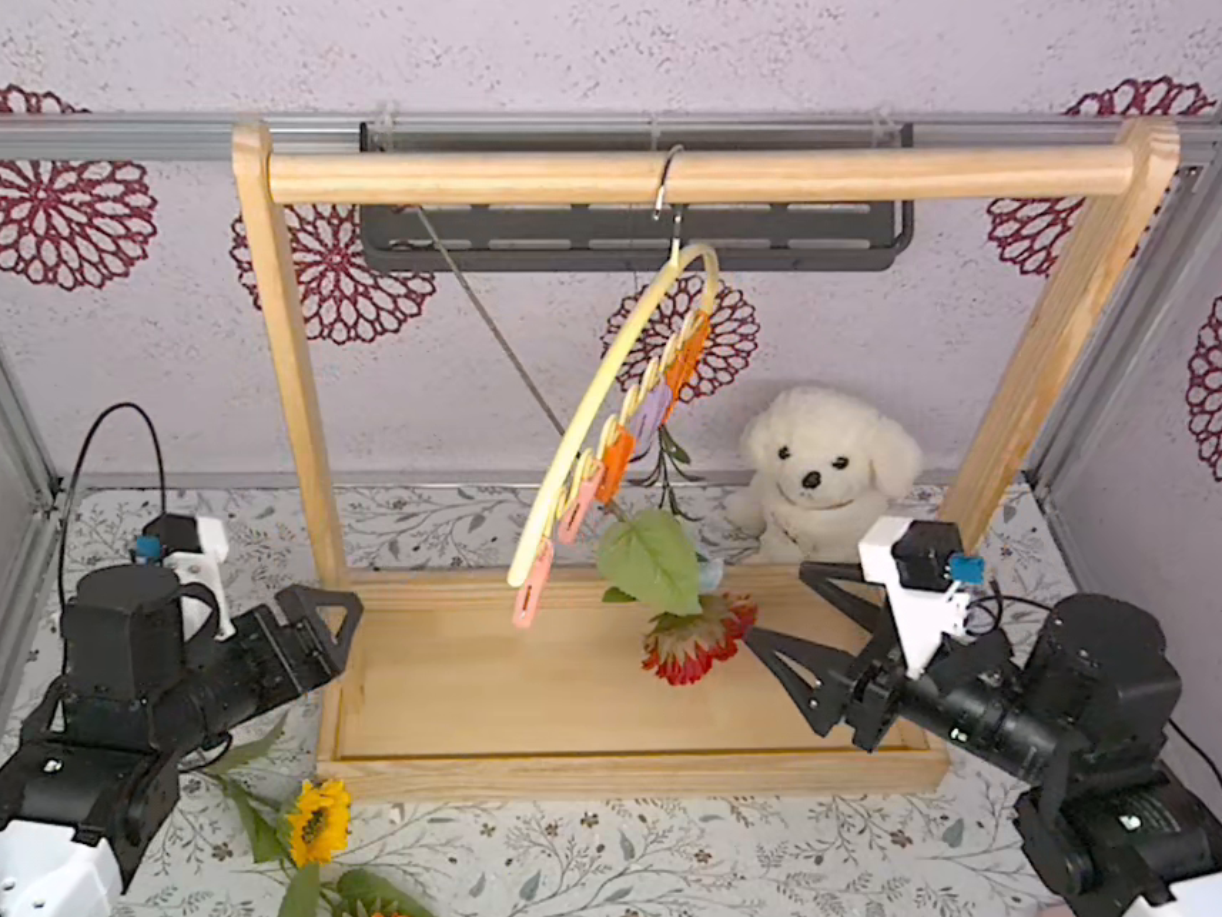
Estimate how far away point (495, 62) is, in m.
0.914
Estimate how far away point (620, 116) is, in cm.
94.4
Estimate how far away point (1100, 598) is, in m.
0.566
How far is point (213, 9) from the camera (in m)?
0.878
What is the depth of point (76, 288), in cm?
108.9
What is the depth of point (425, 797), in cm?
96.5
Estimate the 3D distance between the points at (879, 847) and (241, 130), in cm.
77.8
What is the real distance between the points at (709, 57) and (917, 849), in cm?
71.7
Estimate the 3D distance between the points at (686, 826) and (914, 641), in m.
0.401
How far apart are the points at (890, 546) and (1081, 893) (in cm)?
20.3
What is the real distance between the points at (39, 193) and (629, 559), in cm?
66.5
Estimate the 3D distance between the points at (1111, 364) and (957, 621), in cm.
70.6
